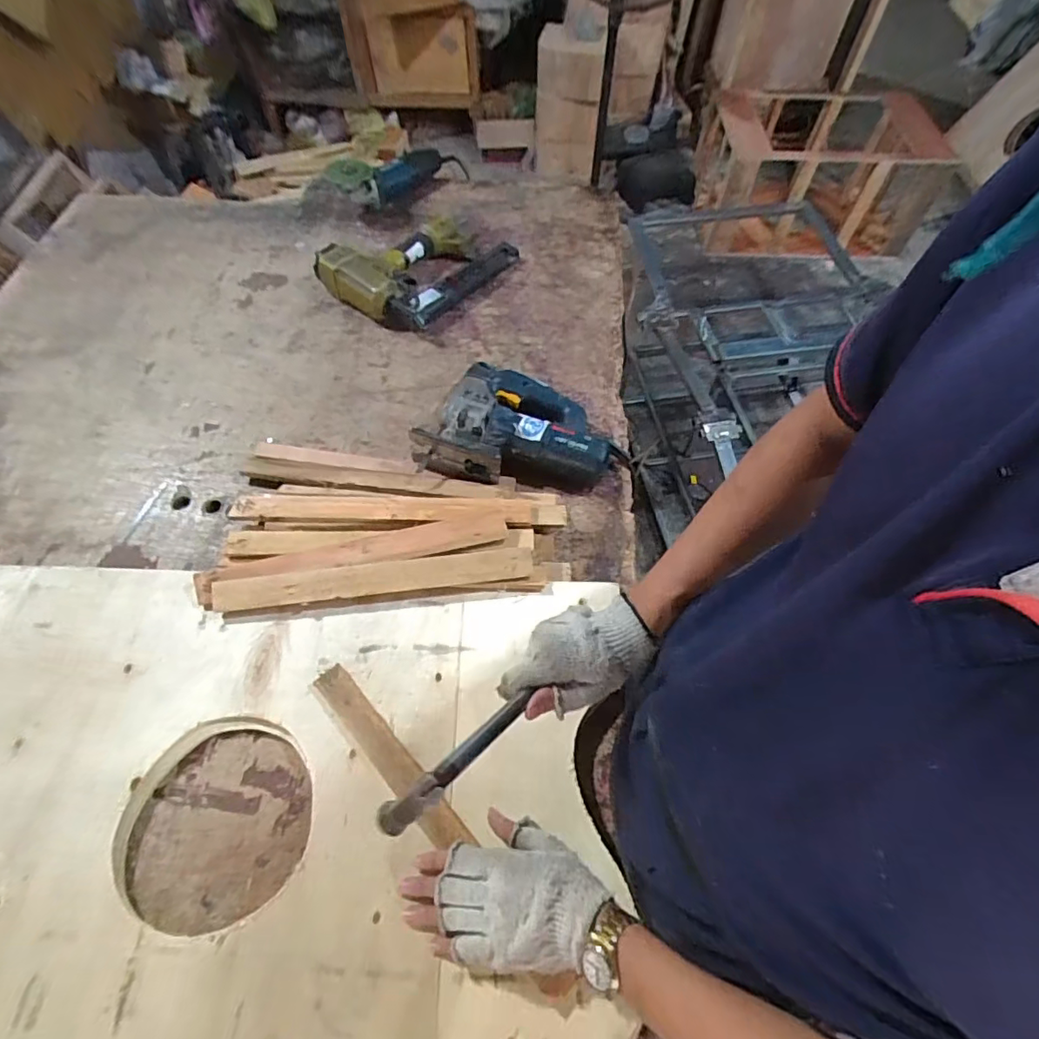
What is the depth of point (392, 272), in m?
0.930
